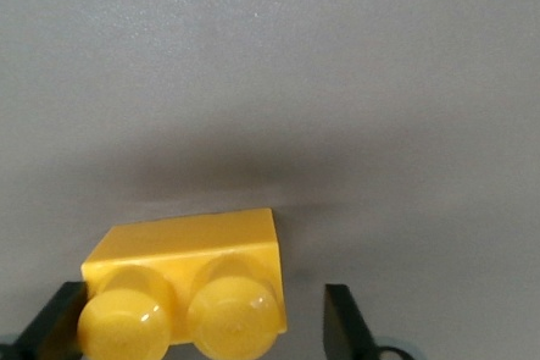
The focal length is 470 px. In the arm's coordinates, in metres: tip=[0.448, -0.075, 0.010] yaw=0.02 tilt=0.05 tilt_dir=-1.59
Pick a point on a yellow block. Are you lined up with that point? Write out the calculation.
Yellow block: pixel (196, 280)
Where the gripper would land: (206, 300)
Error right in the picture ≈ -0.002 m
Error up in the picture ≈ 0.016 m
Picture right, in the arm's axes = (cos(yaw), sin(yaw)) = (cos(0.02), sin(0.02)) = (1.000, 0.020)
Picture up, in the arm's axes = (-sin(yaw), cos(yaw)) = (-0.020, 1.000)
Move = error right × picture right + error up × picture up = -0.002 × (1.000, 0.020) + 0.016 × (-0.020, 1.000) = (-0.002, 0.016) m
Goal = tip + move = (0.448, -0.075) + (-0.002, 0.016) = (0.446, -0.059) m
Length of the move = √((-0.002)² + 0.016²) = 0.016 m
Lined up (within 0.02 m)? 0.016 < 0.02, so yes
